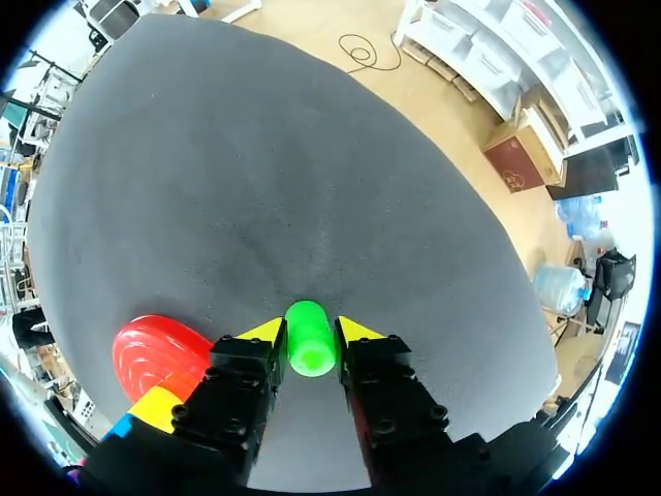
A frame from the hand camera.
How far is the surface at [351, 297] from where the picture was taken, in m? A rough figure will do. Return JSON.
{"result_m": 0.15}
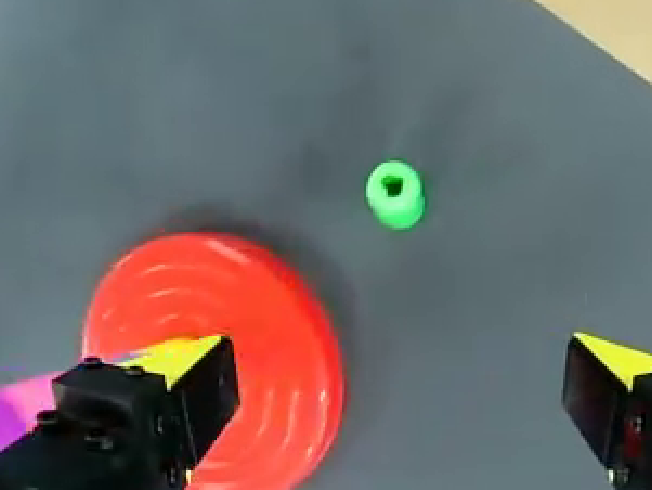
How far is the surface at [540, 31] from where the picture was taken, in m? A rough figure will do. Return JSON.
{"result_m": 0.24}
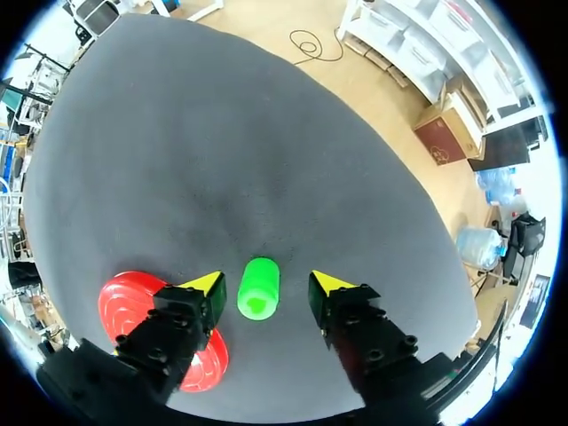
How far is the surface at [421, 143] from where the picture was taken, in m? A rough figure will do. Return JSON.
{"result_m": 0.87}
